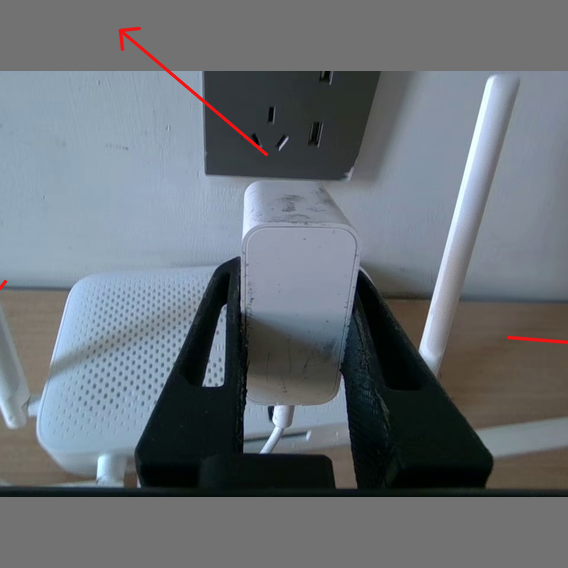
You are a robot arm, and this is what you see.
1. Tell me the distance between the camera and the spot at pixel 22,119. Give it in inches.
7.8 inches
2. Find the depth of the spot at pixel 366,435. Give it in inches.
3.3 inches
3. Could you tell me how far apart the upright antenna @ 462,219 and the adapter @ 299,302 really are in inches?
5.2 inches
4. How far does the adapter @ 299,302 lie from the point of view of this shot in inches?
4.0 inches
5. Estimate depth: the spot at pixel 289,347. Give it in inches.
4.2 inches
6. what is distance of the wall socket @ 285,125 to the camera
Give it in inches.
8.3 inches
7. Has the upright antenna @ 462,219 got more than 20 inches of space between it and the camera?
no
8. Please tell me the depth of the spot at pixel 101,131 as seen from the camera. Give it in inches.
8.2 inches
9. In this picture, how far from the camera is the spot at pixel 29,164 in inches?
8.4 inches
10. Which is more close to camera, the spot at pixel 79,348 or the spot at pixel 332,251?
the spot at pixel 332,251
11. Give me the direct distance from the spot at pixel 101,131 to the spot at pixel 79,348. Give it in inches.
4.9 inches
